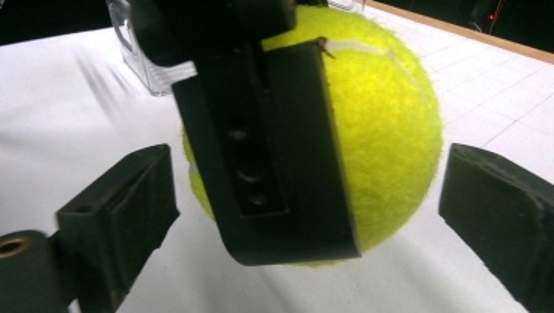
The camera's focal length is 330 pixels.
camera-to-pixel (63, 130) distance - 9.2 inches
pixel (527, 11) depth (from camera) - 54.3 inches
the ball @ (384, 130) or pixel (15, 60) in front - the ball @ (384, 130)
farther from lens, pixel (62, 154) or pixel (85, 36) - pixel (85, 36)
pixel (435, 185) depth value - 7.8 inches
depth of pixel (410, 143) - 2.2 inches
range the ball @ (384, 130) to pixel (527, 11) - 71.4 inches
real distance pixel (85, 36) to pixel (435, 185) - 15.4 inches
